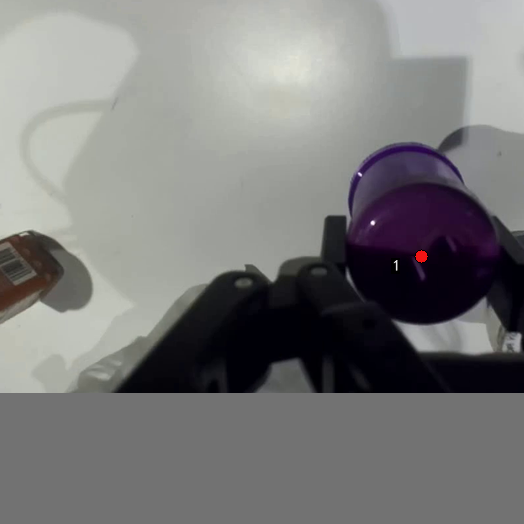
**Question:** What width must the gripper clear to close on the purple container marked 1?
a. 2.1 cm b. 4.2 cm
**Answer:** b

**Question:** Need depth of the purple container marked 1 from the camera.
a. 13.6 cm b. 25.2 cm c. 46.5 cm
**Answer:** a

